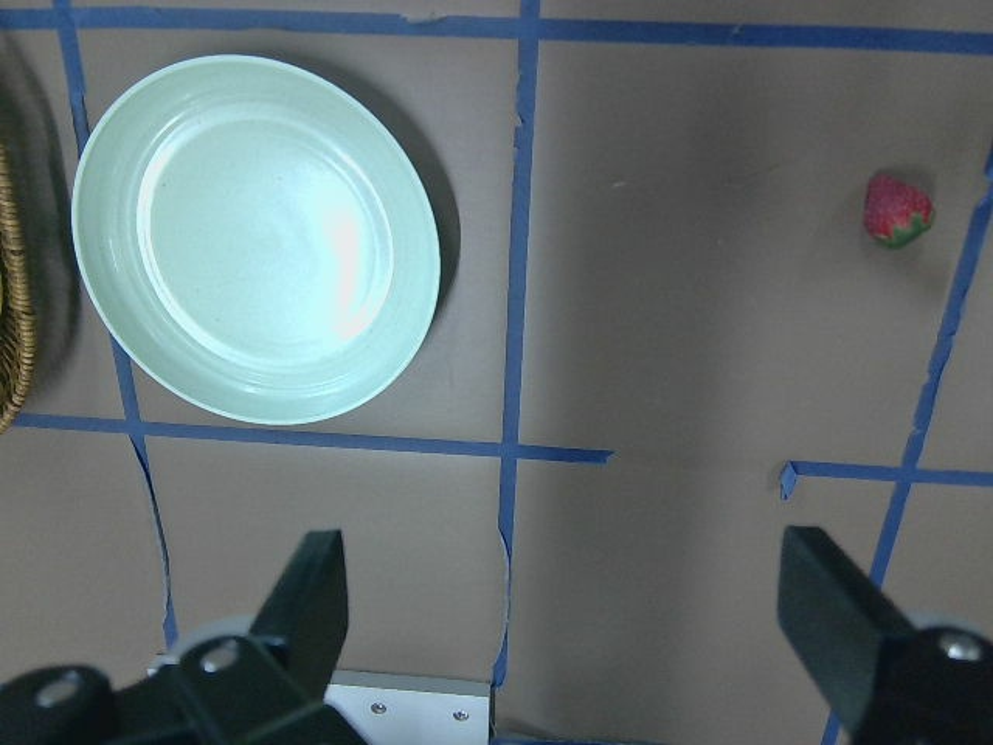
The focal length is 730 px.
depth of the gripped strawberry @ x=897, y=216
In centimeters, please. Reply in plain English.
The gripped strawberry @ x=897, y=216 is at a depth of 34.7 centimeters.
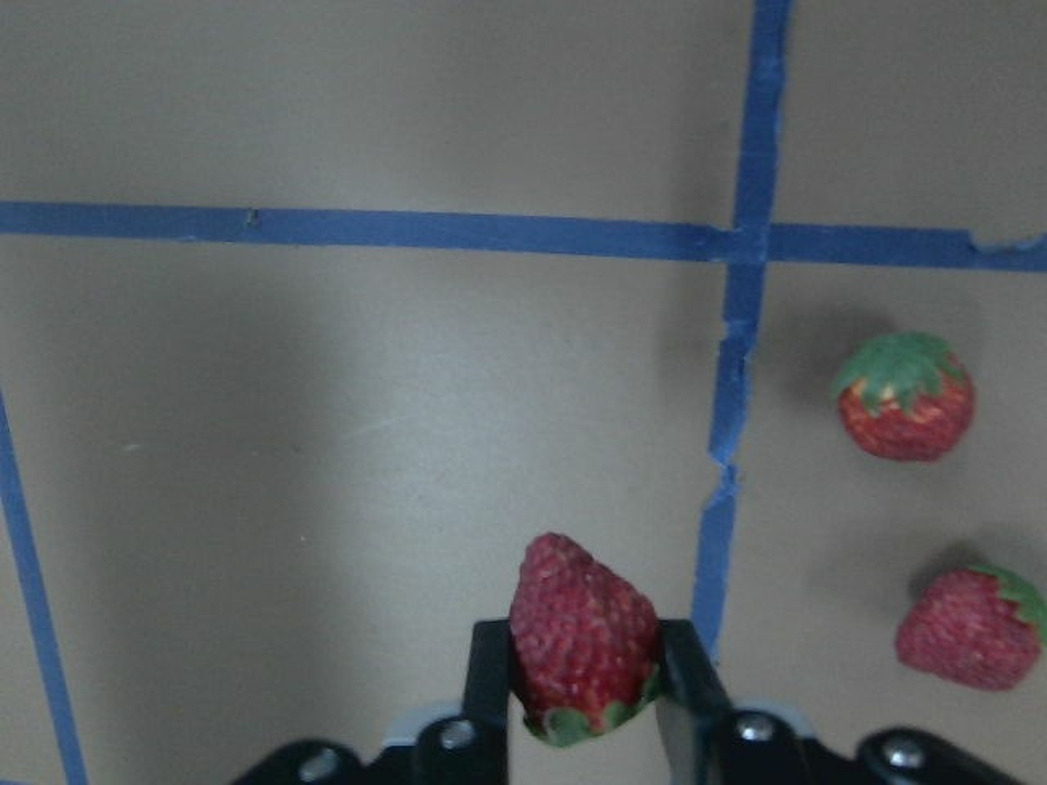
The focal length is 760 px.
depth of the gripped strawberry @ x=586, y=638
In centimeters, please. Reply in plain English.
The gripped strawberry @ x=586, y=638 is at a depth of 13.7 centimeters.
